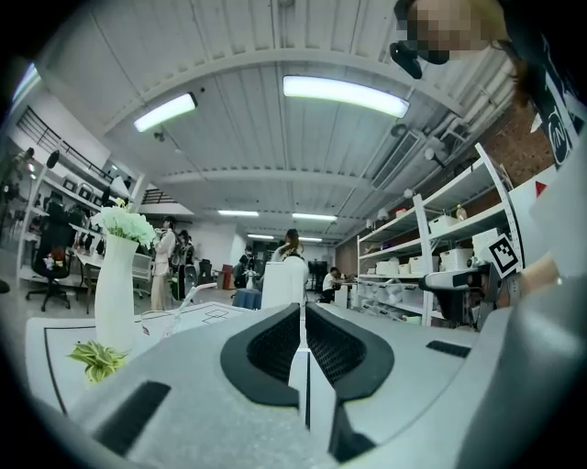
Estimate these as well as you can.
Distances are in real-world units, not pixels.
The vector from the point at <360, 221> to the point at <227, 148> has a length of 4.36 m.
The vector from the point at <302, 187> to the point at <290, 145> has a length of 1.18 m.
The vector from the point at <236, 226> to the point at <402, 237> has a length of 5.07 m.
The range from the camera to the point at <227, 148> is 2.05 m.
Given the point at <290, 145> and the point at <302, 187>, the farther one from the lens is the point at <302, 187>.
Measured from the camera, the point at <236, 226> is 4.89 m away.
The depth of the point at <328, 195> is 3.34 m.
